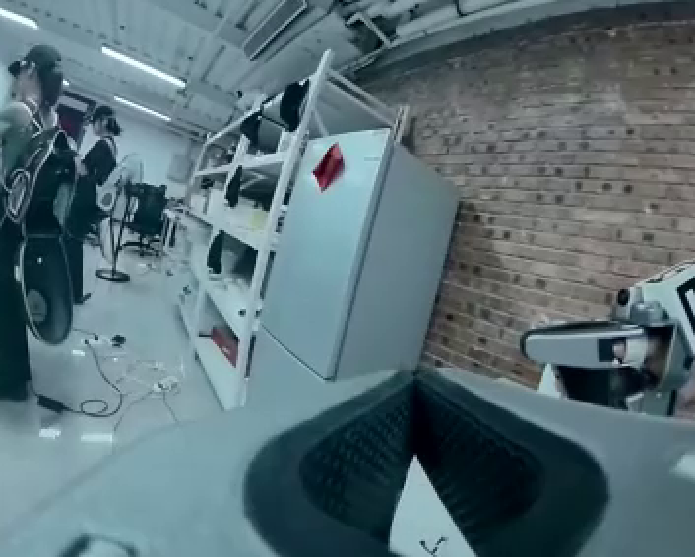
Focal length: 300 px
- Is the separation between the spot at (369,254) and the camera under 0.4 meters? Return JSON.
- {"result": false}
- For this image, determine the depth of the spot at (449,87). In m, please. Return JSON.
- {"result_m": 1.43}
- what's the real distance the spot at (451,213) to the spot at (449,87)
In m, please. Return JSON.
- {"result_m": 0.86}
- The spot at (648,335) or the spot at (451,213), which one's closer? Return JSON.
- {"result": "spot at (648,335)"}
